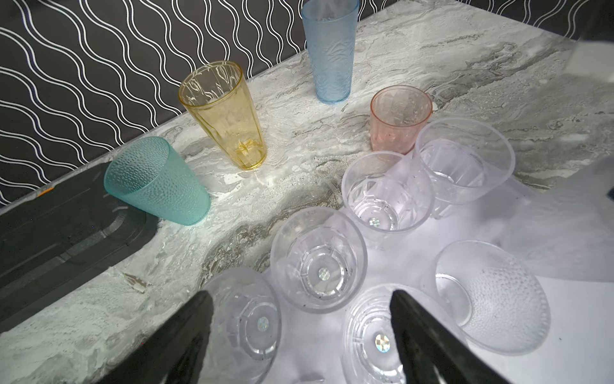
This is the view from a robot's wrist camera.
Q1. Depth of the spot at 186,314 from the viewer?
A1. About 7.8 cm.

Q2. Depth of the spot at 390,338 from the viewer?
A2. About 21.9 cm.

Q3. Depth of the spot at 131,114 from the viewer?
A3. About 46.6 cm.

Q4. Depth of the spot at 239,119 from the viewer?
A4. About 27.7 cm.

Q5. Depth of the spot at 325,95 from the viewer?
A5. About 39.2 cm.

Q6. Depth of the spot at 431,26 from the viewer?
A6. About 48.1 cm.

